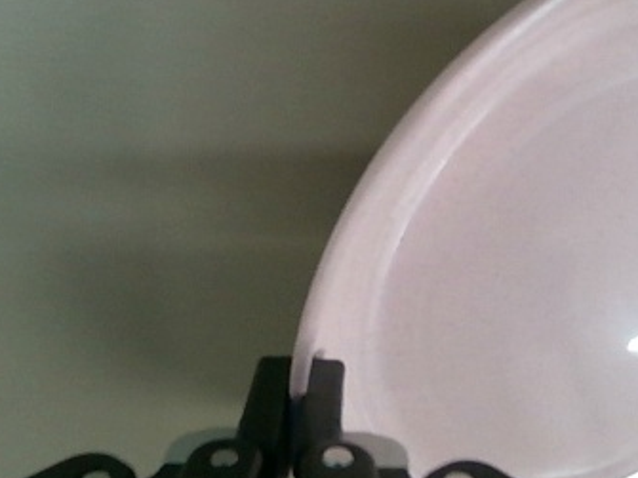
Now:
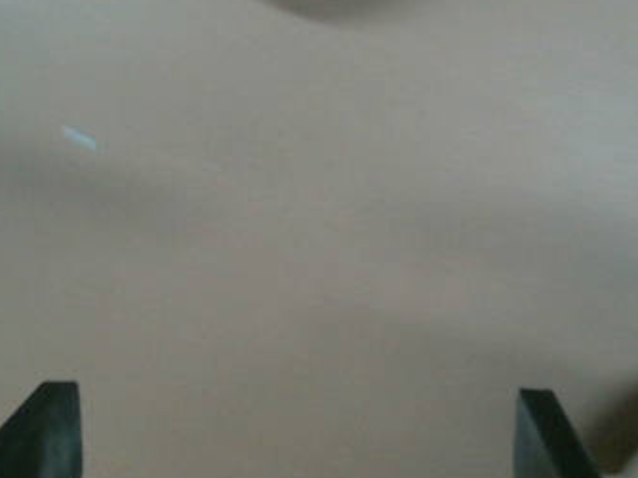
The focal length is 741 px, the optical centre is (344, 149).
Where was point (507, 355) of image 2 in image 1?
out of view
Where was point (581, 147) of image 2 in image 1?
out of view
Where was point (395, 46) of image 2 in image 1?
out of view
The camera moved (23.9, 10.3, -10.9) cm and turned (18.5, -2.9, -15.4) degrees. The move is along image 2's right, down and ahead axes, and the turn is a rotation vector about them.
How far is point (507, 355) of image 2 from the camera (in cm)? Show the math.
In image 1: out of view, so can't triangulate
Estimated depth ≈ 39.0 cm
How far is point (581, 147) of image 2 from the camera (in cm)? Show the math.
In image 1: out of view, so can't triangulate
Estimated depth ≈ 38.1 cm
